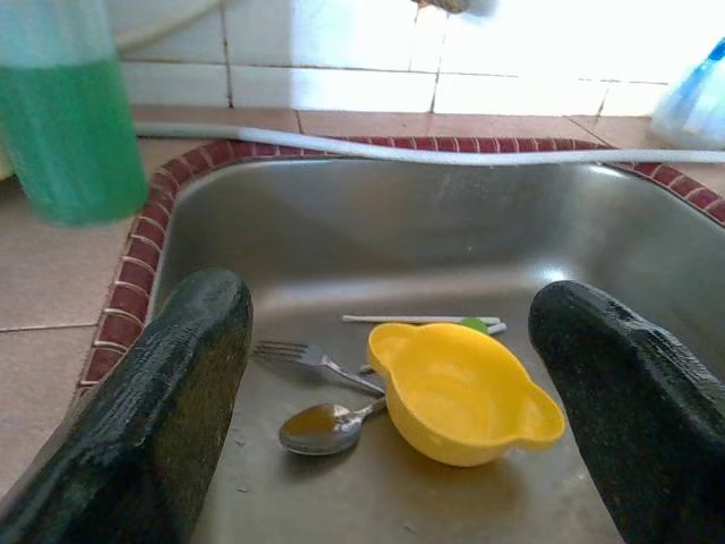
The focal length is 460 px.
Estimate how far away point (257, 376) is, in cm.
35.7
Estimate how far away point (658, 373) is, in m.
0.065
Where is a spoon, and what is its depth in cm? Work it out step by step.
Location: (322, 425)
Edge pixels: (330, 404), (335, 453)
Size in the image = √((335 - 330)² + (453 - 404)²) = 49 px
True size ≈ 3.5 cm
Distance from the camera = focal length · true size / size in the image = 460 · 3.5 / 49 = 32.9 cm
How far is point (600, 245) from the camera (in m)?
0.424
